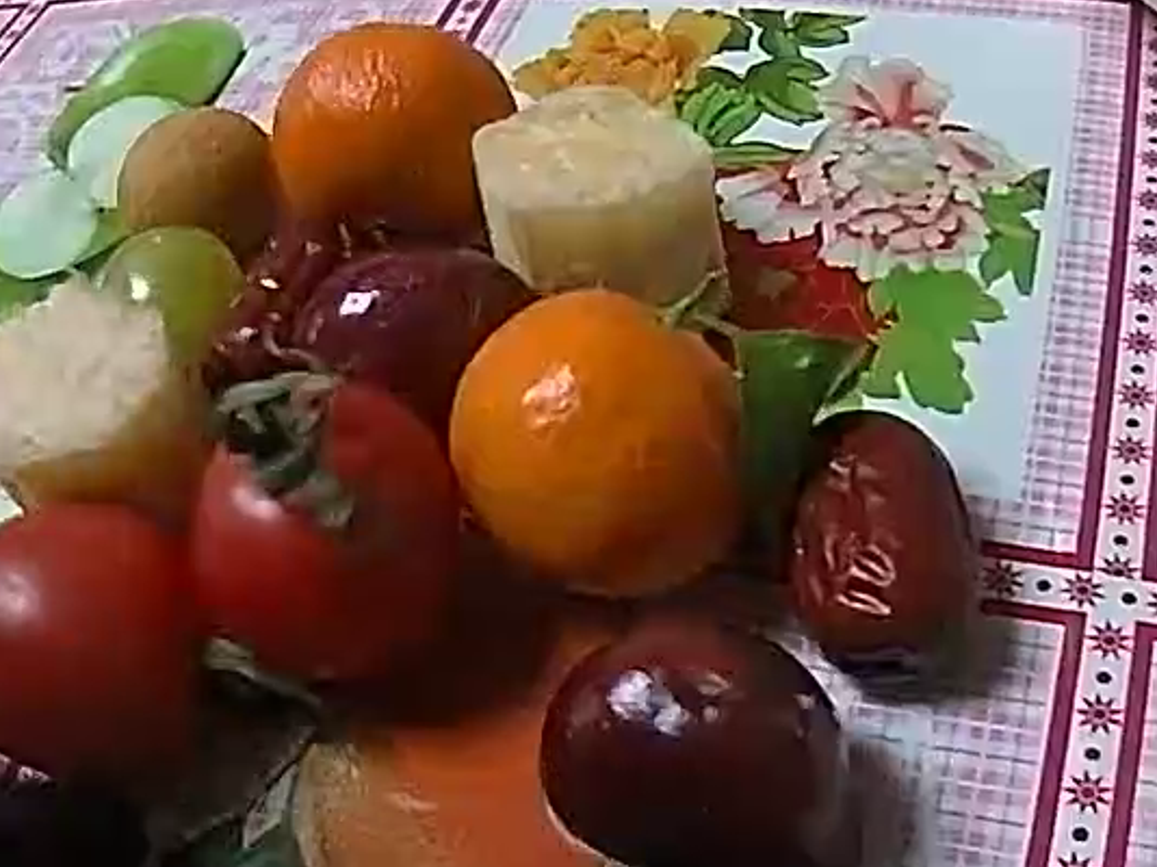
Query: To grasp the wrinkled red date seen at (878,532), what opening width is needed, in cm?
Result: About 2.0 centimeters across.
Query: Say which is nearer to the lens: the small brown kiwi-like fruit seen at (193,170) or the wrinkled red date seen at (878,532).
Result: The wrinkled red date, I think.
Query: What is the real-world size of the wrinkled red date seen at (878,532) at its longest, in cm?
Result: 2.8 centimeters, roughly.
